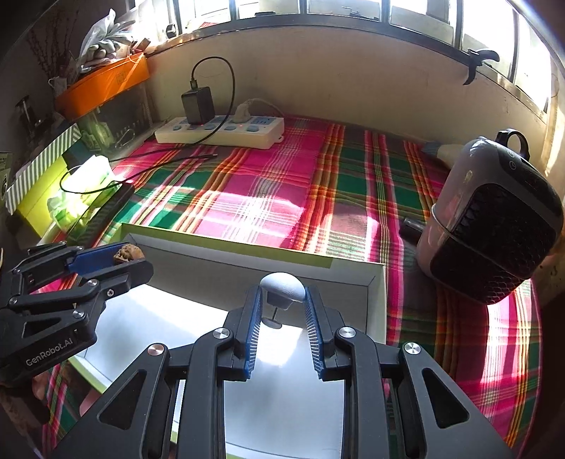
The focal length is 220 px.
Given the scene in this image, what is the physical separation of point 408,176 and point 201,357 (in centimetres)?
32.1

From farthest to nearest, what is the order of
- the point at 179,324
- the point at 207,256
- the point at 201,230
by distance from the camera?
the point at 201,230 > the point at 207,256 > the point at 179,324

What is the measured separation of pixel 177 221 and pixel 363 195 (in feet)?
0.710

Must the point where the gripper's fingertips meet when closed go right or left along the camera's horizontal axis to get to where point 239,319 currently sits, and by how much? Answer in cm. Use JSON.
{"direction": "left", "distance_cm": 1.8}

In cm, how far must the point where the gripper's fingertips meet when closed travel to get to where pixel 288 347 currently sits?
4.5

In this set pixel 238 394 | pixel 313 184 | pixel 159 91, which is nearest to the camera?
pixel 238 394

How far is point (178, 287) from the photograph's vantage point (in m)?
0.173

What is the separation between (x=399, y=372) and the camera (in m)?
0.058

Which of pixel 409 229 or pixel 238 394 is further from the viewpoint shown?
pixel 409 229

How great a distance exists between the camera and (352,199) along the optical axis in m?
0.236

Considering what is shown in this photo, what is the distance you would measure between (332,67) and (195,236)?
36.3cm

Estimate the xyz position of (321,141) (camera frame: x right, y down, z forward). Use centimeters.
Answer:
(6.5, -15.3, 32.3)

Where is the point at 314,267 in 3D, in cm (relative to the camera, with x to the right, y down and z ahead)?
(2.5, 2.3, 16.0)

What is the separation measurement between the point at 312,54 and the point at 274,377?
17.81 inches

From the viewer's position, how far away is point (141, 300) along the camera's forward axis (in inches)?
6.48

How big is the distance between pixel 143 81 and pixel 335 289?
1.875 feet

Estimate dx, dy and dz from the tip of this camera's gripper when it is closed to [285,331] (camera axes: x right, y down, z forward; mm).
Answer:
(3, 33, 20)

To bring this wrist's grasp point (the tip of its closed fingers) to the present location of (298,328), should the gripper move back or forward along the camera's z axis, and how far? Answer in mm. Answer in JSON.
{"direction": "forward", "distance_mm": 21}

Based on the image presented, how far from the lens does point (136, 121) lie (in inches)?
15.60

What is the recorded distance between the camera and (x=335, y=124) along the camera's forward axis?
1.189ft

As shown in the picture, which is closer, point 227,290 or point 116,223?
point 227,290

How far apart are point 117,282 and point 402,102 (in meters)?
0.459

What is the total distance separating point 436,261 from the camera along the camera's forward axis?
14.2cm

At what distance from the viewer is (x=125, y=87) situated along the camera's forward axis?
0.957 ft

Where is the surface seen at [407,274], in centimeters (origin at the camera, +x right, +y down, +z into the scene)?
(11.6, 3.5, 17.4)

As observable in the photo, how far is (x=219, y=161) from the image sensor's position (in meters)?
0.292

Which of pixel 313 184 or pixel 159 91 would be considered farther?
pixel 159 91
